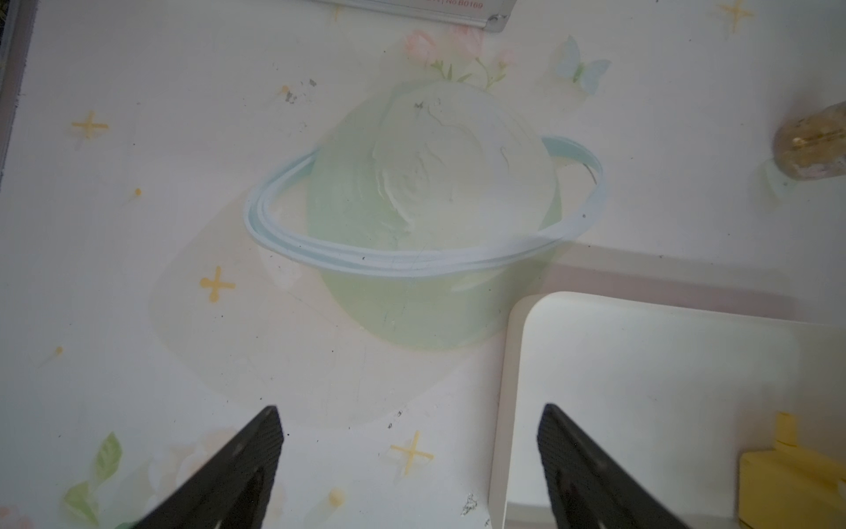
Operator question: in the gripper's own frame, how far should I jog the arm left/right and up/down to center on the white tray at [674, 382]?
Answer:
Move the gripper 0.210 meters right and 0.105 meters down.
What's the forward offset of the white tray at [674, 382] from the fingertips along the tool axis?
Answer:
About 0.107 meters, forward only.
